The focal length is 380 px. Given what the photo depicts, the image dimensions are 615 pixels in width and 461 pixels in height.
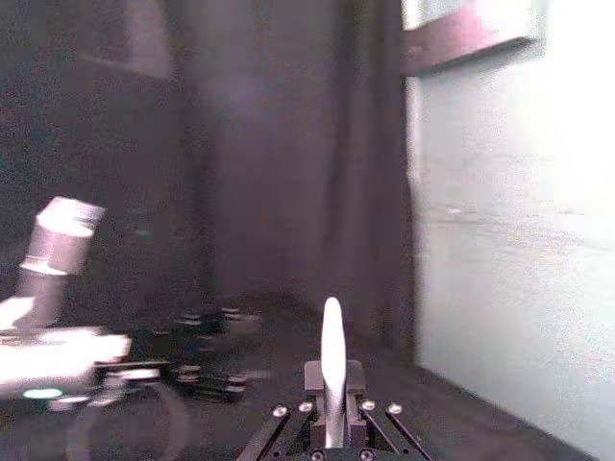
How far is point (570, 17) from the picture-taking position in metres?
0.566

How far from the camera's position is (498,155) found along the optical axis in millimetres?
690

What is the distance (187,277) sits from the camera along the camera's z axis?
30.61 inches

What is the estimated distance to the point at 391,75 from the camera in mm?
797

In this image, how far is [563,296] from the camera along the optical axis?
630 millimetres

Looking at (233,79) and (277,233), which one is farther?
(277,233)

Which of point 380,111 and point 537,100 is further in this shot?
point 380,111

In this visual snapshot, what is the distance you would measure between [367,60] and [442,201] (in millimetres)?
336

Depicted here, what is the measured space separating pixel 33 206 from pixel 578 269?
916 millimetres

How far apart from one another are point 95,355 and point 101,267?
438 millimetres

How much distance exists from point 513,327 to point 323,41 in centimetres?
67.7

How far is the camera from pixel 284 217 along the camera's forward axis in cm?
82.8

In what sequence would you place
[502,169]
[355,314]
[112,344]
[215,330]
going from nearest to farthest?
[112,344], [215,330], [502,169], [355,314]

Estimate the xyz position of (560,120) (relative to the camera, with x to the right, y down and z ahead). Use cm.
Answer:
(40.4, -17.6, 59.6)

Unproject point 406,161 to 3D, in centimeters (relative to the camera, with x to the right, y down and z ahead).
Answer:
(21.9, -15.2, 82.9)

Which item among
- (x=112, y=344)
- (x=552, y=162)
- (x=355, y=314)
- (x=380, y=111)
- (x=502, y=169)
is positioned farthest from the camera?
(x=355, y=314)

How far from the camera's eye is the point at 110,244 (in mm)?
705

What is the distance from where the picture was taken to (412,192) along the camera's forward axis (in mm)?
847

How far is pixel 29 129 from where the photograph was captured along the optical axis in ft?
2.039

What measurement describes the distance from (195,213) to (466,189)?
544 mm

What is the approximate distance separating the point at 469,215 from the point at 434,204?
87 millimetres

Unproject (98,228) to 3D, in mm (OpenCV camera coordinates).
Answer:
(-382, -6, 691)

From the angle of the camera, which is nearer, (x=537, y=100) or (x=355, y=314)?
(x=537, y=100)
